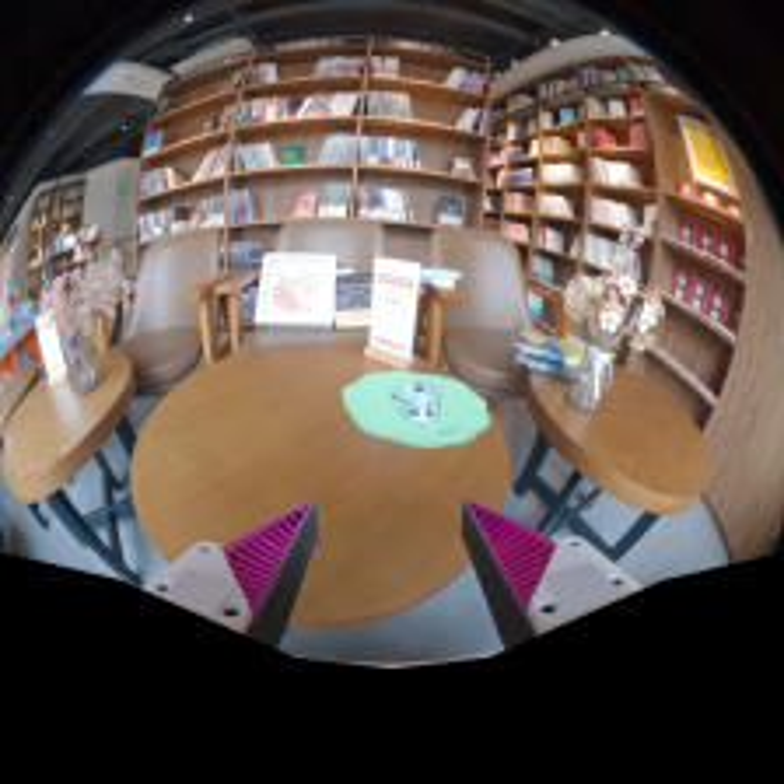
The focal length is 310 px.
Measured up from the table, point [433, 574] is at zero millimetres.
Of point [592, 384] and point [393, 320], point [393, 320] is higher.
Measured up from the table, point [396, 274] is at one hundred ninety-one millimetres.
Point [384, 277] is one hundred eighty millimetres above the table.
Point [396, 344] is forty-three millimetres above the table.
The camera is two hundred ninety-five millimetres above the table.
